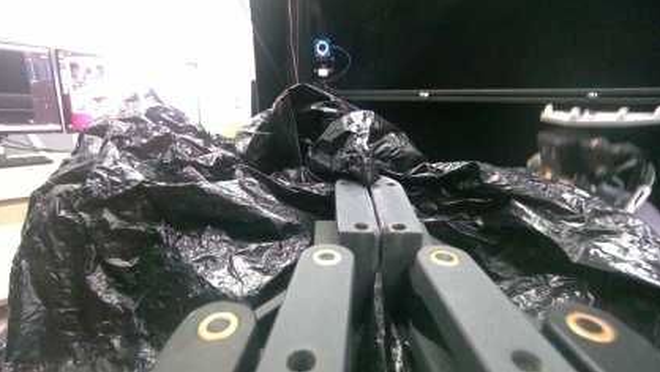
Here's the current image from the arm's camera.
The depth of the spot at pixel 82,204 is 0.1 meters.
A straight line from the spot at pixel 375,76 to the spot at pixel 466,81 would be 0.4 meters long.
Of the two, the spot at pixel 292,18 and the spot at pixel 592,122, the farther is the spot at pixel 292,18.
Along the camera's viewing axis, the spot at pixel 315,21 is 1.5 meters out.
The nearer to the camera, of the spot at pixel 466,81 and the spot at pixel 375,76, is the spot at pixel 466,81.
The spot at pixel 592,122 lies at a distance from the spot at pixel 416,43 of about 1.1 meters.
